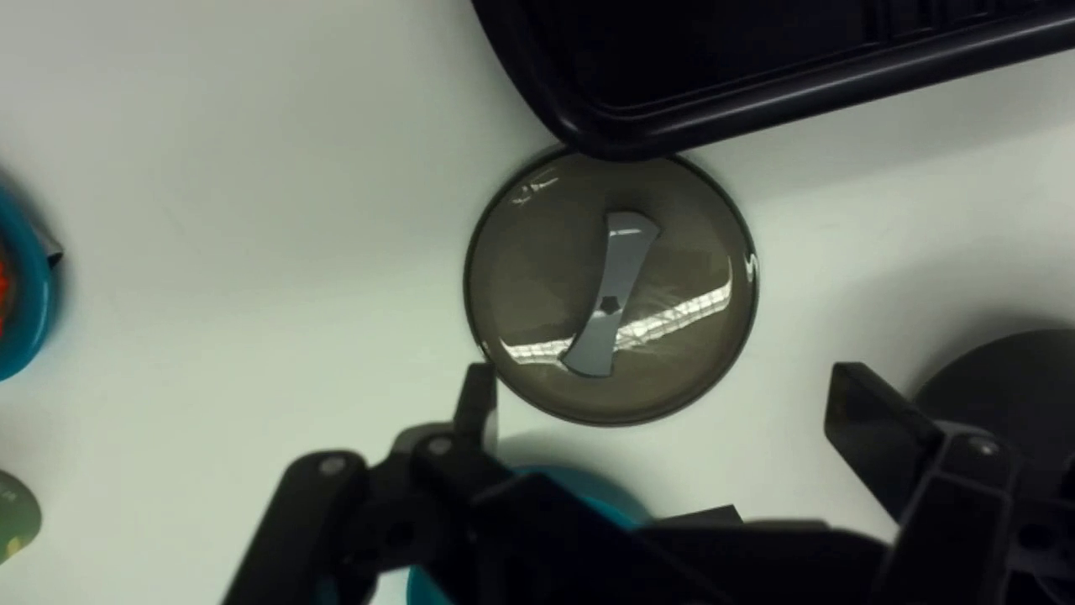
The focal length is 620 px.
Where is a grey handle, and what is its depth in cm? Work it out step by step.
Location: (619, 276)
Opposite edges: (585, 375), (636, 212)
Size in the image = √((636 - 585)² + (375 - 212)²) = 171 px
Real size ≈ 6.8 cm
Depth = focal length × real size / size in the image = 620 × 6.8 / 171 = 24.7 cm
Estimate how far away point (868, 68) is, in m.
0.183
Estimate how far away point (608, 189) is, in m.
0.227
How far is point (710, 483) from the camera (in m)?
0.264
